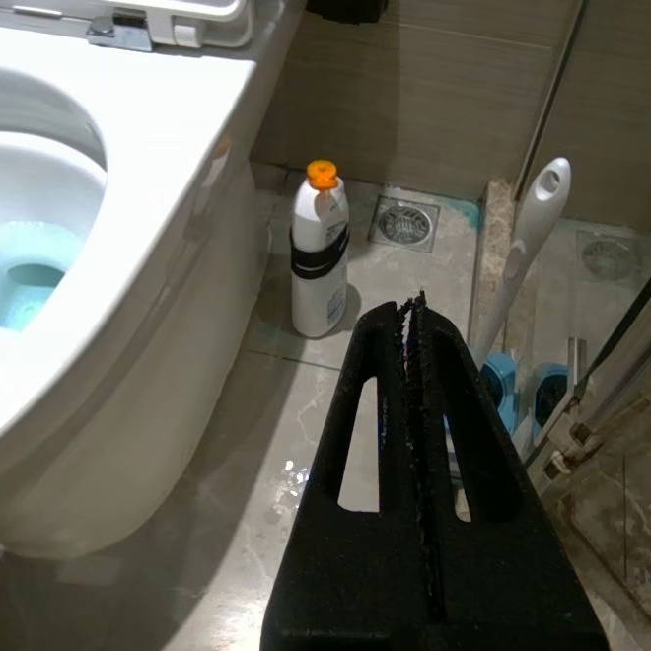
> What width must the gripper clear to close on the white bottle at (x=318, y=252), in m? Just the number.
0.070
